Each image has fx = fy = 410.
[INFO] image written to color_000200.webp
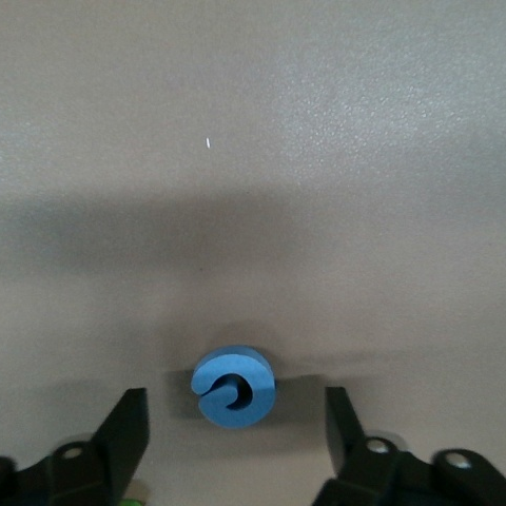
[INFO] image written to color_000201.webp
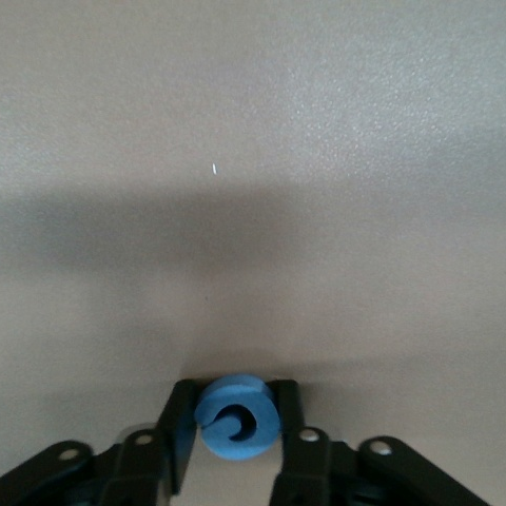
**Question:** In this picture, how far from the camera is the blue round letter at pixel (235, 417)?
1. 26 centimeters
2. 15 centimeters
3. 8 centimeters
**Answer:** 2

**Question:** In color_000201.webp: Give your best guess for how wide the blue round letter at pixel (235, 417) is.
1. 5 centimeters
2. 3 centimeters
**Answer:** 2

